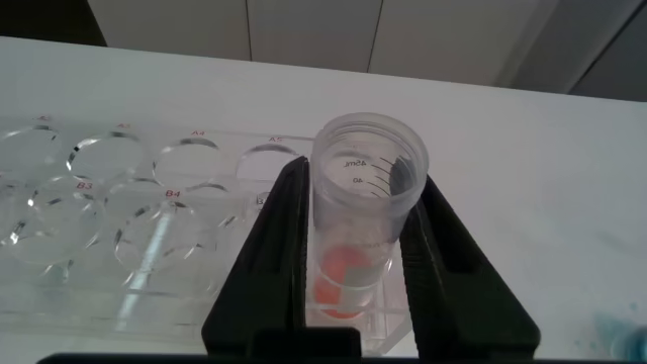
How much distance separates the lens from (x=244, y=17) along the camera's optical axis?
81.8cm

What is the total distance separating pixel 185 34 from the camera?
85.0cm

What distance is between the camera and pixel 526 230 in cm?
21.0

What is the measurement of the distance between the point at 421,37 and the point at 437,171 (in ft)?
2.386

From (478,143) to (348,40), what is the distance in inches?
28.28

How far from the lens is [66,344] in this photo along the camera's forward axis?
15.2 centimetres

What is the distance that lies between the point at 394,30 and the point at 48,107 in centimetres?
78.8

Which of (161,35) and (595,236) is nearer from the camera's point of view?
(595,236)

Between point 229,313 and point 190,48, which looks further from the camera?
point 190,48

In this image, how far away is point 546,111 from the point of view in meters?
0.285

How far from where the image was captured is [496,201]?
0.222 meters

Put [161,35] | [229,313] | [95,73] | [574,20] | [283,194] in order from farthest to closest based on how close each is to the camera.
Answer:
[161,35], [574,20], [95,73], [283,194], [229,313]

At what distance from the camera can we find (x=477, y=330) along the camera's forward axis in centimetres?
6.4

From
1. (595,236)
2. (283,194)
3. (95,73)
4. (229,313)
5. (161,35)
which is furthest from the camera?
(161,35)

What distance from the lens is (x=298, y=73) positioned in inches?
11.61

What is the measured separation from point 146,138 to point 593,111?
376 mm

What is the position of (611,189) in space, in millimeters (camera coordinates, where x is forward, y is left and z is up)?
(236, -214, -6)

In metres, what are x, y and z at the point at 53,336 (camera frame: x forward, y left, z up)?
(0.153, 0.125, -0.074)

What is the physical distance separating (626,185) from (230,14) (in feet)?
2.735

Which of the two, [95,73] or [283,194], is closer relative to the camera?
[283,194]

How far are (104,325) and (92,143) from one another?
13.2cm

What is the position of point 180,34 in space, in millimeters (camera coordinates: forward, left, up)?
(850, 359, 382)

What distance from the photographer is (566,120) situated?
0.280m
